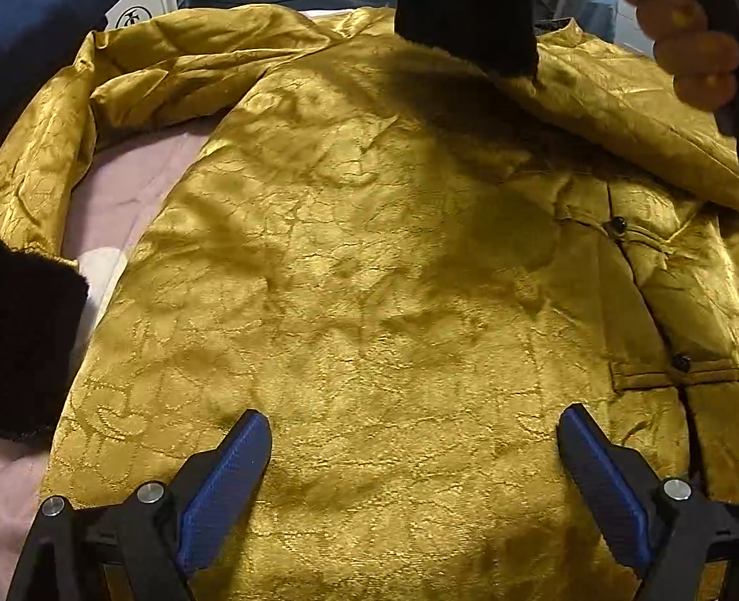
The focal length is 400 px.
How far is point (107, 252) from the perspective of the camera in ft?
0.573

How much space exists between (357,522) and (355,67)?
0.237 m

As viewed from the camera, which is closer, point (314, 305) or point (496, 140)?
point (314, 305)

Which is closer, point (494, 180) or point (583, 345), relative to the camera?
point (583, 345)

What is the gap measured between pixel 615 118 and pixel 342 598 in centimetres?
23.8

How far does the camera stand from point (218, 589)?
80mm

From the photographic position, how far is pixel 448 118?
194 millimetres

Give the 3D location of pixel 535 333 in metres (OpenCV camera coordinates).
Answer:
(0.056, 0.011, 0.127)

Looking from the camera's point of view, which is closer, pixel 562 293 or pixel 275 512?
pixel 275 512

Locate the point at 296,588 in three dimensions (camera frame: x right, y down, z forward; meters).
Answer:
(-0.021, 0.074, 0.082)

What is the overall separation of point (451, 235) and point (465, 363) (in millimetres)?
54

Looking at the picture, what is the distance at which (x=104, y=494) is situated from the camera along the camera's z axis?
89mm

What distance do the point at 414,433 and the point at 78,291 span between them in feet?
0.497

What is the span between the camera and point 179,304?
0.127 metres

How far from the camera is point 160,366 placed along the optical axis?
0.375 ft

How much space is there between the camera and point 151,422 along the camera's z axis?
104 mm

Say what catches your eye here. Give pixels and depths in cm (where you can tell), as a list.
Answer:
- sleeve [629,137]: 16.7 cm
- pink dotted cover [158,167]
- gold satin jacket [390,278]: 13.8 cm

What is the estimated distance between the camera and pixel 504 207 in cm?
16.1
